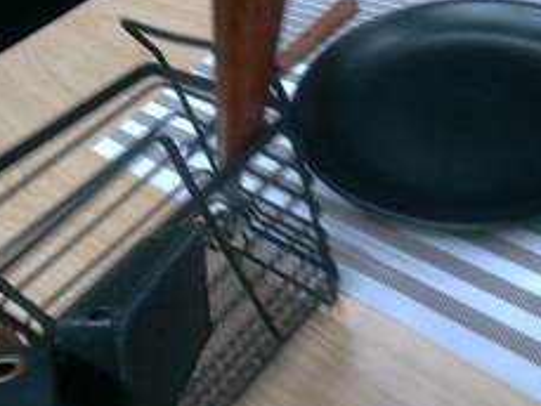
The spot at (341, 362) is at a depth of 9.4 inches.
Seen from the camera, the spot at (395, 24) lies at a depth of 14.5 inches.
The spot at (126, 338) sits 2.7 inches from the camera.
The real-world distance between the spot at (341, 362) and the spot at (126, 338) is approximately 7.4 inches.
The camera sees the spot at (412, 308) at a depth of 9.7 inches.
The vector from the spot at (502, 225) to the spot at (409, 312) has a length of 2.4 inches.
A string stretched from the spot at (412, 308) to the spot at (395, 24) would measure 8.6 inches.
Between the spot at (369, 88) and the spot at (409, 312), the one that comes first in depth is the spot at (409, 312).
